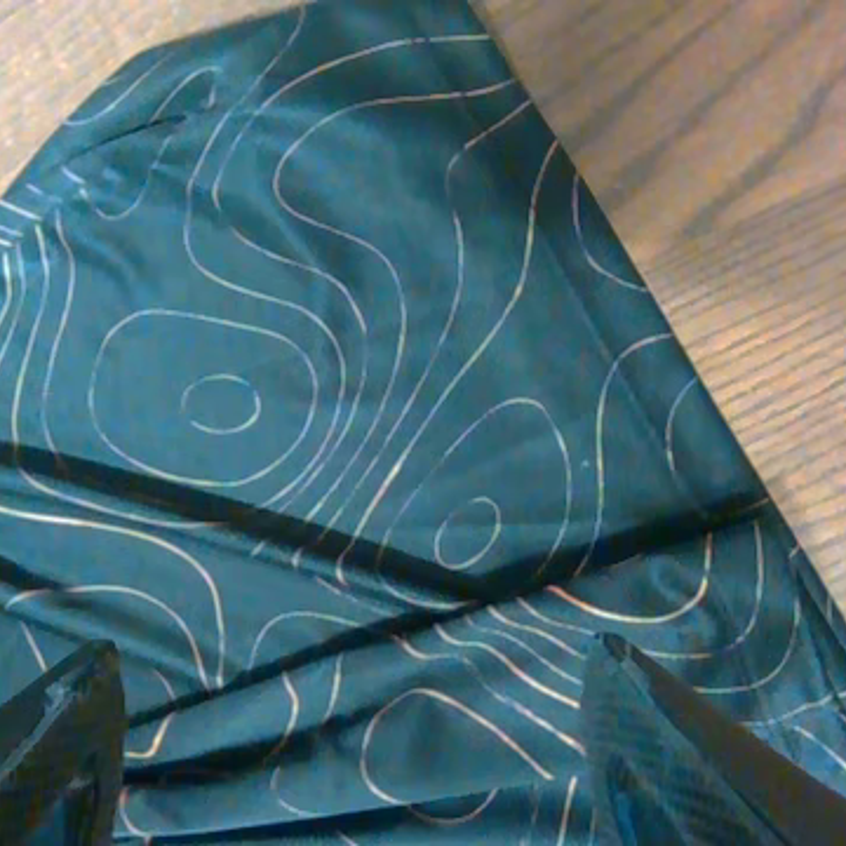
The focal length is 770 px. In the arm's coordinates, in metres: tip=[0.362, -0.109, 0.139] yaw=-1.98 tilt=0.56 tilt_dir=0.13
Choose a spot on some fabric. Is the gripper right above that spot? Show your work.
Fabric: at (264, 421)
Going straight down, the gripper lands at: (494, 553)
Error right in the picture ≈ -0.078 m
Error up in the picture ≈ 0.041 m
Picture right, in the arm's axes = (cos(yaw), sin(yaw)) = (cos(-1.98), sin(-1.98)) = (-0.398, -0.917)
Picture up, in the arm's axes = (-sin(yaw), cos(yaw)) = (0.917, -0.398)
Move = error right · picture right + error up · picture up = -0.078 · (-0.398, -0.917) + 0.041 · (0.917, -0.398) = (0.069, 0.055) m
Target = tip + move = (0.362, -0.109) + (0.069, 0.055) = (0.431, -0.054) m
Distance to move = √(0.069² + 0.055²) = 0.088 m
Lined up (within 0.02 m)? 0.088 ≥ 0.02, so no
